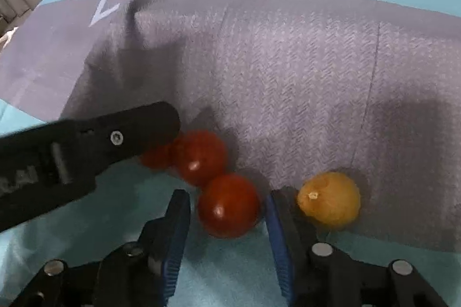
Prompt: How wide is the red tomato at (228,205) where the fingers would close on it? (in millimetres)
Response: 28 mm

Prompt: Okay, the yellow fruit at (329,197) versus the red fruit at (198,153): which one's closer to the camera?
Response: the yellow fruit

